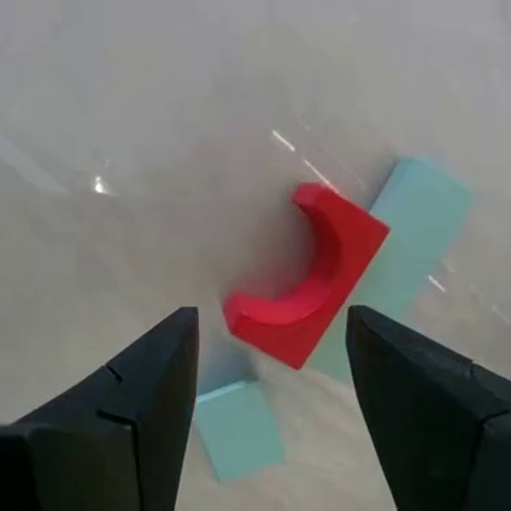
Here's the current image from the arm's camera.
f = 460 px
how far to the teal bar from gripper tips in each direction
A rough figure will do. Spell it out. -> Six centimetres right / one centimetre up / eight centimetres forward.
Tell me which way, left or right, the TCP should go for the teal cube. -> Left.
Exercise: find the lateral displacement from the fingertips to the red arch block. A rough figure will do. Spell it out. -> Two centimetres right.
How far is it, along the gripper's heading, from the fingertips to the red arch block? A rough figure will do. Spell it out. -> Seven centimetres.
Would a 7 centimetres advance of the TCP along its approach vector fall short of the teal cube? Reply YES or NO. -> NO.
